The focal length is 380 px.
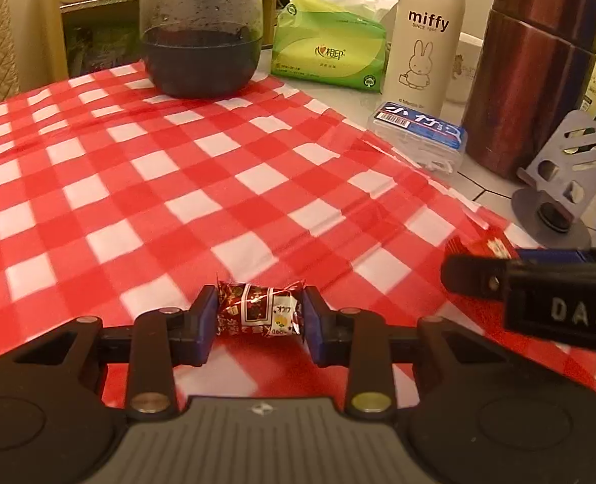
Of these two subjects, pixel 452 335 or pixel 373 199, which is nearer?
pixel 452 335

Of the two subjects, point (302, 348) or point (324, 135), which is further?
point (324, 135)

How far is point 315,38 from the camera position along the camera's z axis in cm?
39.2

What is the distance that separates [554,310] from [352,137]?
9.18 inches

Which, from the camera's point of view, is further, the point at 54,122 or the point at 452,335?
the point at 54,122

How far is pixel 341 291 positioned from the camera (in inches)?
7.75

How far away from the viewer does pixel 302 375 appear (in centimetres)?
16.0

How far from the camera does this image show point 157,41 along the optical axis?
301mm

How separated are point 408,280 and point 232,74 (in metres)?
0.257

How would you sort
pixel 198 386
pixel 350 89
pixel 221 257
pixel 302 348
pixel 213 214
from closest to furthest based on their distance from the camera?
1. pixel 198 386
2. pixel 302 348
3. pixel 221 257
4. pixel 213 214
5. pixel 350 89

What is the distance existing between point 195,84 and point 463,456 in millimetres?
358

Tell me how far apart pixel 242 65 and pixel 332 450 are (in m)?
0.356

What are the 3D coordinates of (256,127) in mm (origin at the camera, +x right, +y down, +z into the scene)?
(-35, -98, 312)

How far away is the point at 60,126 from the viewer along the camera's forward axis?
0.925 ft

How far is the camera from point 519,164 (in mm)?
305

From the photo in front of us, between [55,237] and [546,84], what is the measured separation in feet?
1.286

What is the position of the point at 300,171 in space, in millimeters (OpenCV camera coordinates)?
(2, -51, 271)

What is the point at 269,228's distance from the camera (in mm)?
224

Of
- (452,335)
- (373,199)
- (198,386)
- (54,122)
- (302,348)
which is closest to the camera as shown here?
(452,335)

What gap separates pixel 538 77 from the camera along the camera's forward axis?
0.835 feet

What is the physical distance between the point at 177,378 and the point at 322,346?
0.080 metres

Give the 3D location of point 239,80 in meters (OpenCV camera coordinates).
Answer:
(-0.057, -0.160, 0.348)

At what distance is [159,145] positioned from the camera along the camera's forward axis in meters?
0.276
